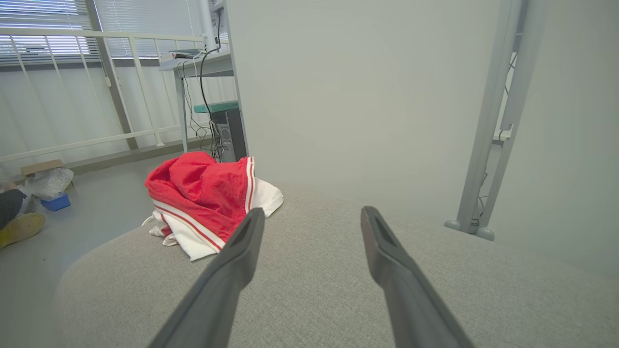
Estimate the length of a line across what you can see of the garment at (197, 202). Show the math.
Actual size ~ 22.1 cm
Endpoints: (151, 235), (254, 163)
Size in the image = sqrt((254 - 151)**2 + (235 - 163)**2) = 126 px
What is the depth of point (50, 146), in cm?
232.3
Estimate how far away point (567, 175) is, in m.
0.454
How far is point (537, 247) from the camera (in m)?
0.524
